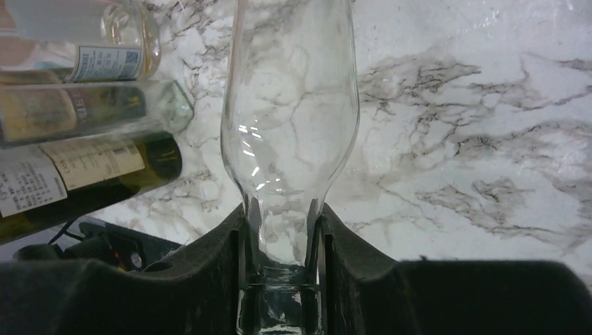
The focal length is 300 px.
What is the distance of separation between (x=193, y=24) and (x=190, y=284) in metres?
0.318

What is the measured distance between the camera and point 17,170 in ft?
0.817

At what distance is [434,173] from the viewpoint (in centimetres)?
23.1

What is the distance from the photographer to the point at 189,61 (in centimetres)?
32.9

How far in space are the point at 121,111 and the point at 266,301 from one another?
0.329 meters

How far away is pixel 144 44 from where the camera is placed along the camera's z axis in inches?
12.98

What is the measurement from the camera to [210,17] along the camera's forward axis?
298mm

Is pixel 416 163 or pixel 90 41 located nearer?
pixel 416 163

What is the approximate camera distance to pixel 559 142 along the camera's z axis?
188 millimetres

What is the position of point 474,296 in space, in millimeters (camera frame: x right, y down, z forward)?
(19, 13, 32)

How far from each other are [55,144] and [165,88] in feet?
0.407

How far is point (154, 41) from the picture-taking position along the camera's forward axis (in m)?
0.341

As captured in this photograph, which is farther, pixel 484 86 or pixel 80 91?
pixel 80 91

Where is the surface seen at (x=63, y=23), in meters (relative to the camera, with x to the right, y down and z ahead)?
(-0.226, -0.141, 0.288)

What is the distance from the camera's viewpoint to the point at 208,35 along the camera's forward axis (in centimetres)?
30.6

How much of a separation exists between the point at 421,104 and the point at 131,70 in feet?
0.989

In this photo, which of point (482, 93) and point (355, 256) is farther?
point (482, 93)
